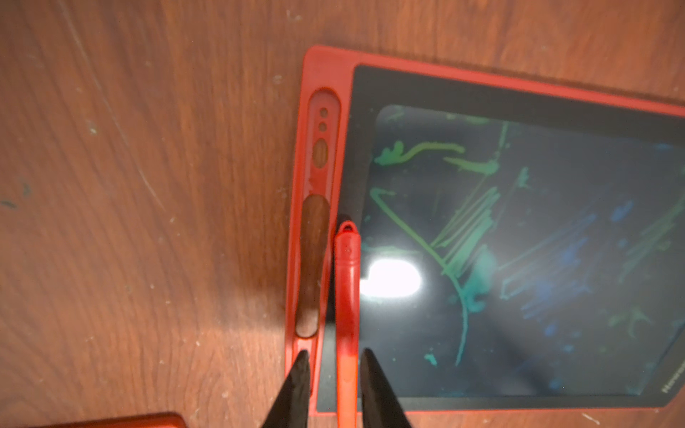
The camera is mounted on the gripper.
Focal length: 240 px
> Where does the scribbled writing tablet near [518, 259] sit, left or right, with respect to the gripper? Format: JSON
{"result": "right"}
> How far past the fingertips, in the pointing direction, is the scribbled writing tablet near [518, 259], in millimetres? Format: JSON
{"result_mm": 19}
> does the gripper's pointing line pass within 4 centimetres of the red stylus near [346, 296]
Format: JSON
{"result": true}
